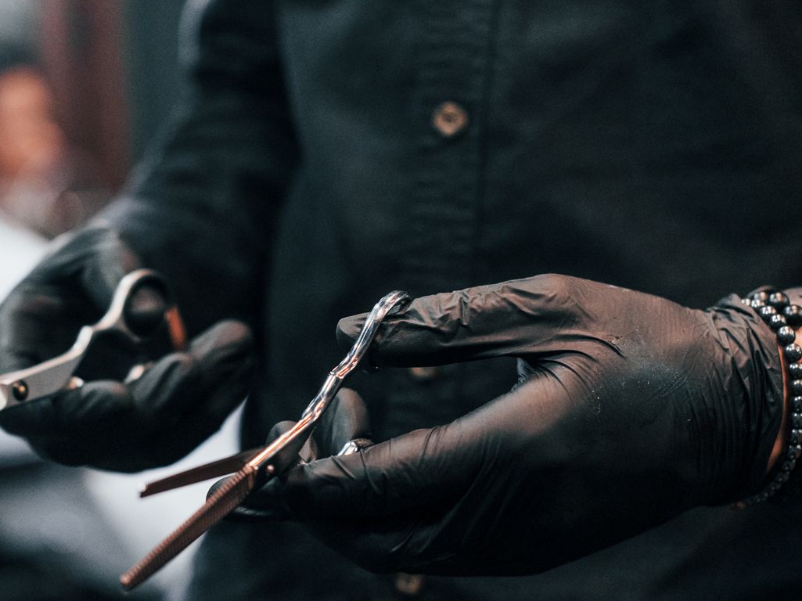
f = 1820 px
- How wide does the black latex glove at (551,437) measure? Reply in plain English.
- Around 8.4 cm, I'd say.
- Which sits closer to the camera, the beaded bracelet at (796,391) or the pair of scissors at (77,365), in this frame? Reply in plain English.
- The nearer one is the beaded bracelet.
